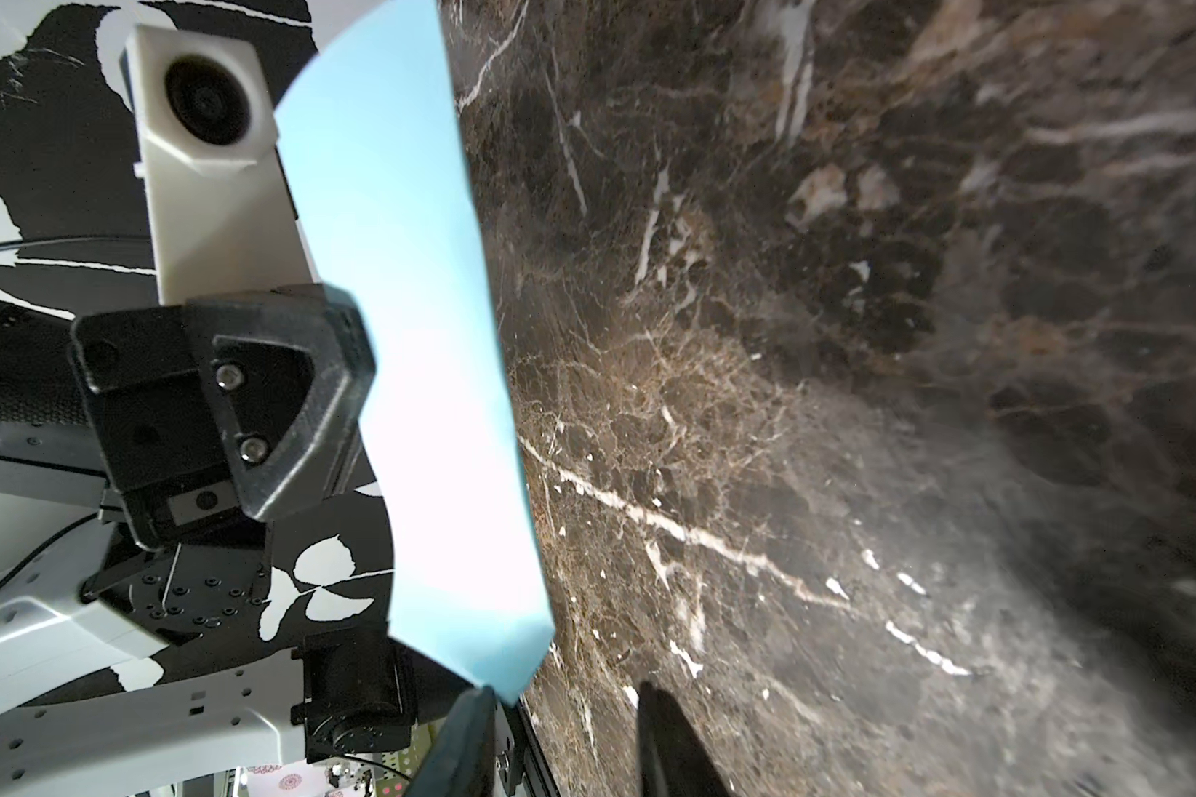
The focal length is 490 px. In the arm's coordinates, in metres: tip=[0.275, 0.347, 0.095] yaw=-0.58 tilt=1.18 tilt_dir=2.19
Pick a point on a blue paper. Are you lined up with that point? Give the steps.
Blue paper: pixel (368, 118)
Where the gripper would land if lowered vertically: (846, 623)
Offset right in the picture ≈ -0.014 m
Offset up in the picture ≈ 0.101 m
Picture right, in the arm's axes = (cos(yaw), sin(yaw)) = (cos(-0.58), sin(-0.58)) = (0.836, -0.548)
Picture up, in the arm's axes = (-sin(yaw), cos(yaw)) = (0.548, 0.836)
Move = offset right · picture right + offset up · picture up = -0.014 · (0.836, -0.548) + 0.101 · (0.548, 0.836) = (0.044, 0.092) m
Target = tip + move = (0.275, 0.347) + (0.044, 0.092) = (0.319, 0.439) m
Length of the move = √(0.044² + 0.092²) = 0.102 m
Lined up (within 0.02 m)? 0.102 ≥ 0.02, so no
